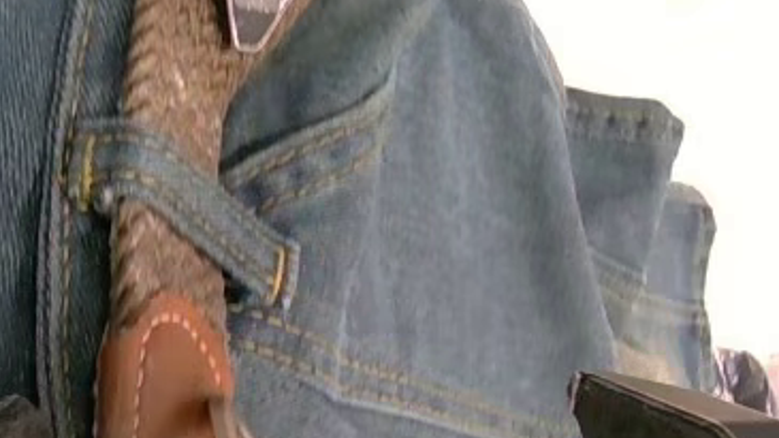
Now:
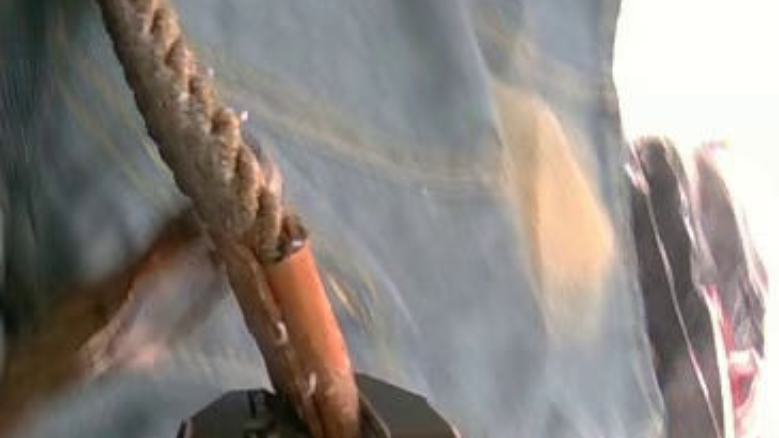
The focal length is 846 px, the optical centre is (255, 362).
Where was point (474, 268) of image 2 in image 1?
out of view
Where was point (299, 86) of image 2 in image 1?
[458, 388]
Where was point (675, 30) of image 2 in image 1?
[764, 258]
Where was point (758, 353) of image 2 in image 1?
out of view
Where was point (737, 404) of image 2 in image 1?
out of view
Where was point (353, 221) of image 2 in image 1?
out of view
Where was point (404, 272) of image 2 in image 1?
out of view
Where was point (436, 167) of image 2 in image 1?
out of view
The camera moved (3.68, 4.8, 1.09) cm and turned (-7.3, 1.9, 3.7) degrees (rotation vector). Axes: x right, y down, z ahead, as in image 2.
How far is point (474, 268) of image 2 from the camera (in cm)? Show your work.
Match in image 1: out of view, so can't triangulate
Depth by eye ≈ 29.3 cm
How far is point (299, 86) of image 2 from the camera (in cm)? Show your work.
Match in image 1: (458, 388)
Lens distortion: small
Corrected for the turn = (458, 388) rotated by (7.3, -1.9, -3.7) degrees = (427, 268)
Disparity in y = 268 - 86 = 182 px
Pixels from centre = 268 - 362 = -94 px
Depth = (focal length * move down - pixels from centre * move ahead) / disparity = (846 * 4.8 - (-94) * 1.09) / 182 = (4060.8 - (-102.46)) / 182 = 4163.26 / 182 = 22.9 cm
